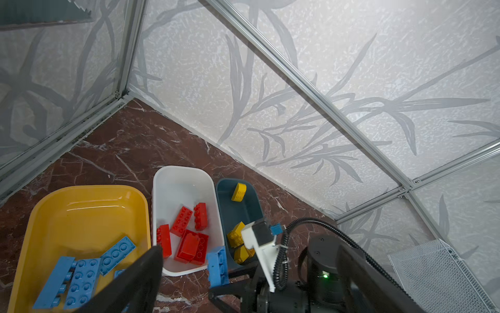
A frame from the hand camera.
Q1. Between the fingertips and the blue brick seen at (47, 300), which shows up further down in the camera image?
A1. The blue brick seen at (47, 300).

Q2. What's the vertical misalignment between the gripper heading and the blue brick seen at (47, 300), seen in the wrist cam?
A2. 21.2 centimeters down.

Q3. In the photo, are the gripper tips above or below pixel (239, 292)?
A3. Above.

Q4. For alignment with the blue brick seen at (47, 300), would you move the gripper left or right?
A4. Left.

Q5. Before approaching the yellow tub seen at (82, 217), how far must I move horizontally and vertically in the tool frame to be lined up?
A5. 33.5 centimeters left, then 17.6 centimeters down.

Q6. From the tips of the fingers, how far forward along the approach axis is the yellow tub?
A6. 20.7 centimeters.

